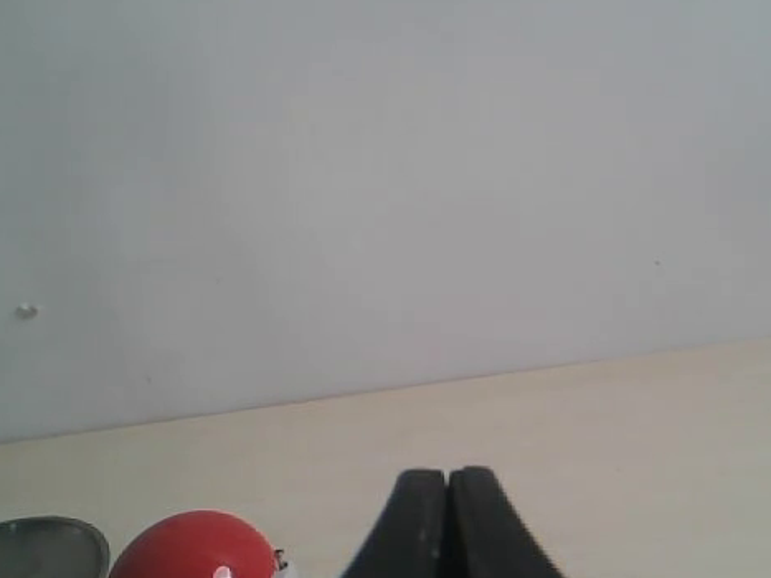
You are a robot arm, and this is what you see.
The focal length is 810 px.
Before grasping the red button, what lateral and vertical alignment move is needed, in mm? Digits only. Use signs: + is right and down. -121, 196
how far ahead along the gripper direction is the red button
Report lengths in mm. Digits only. 238
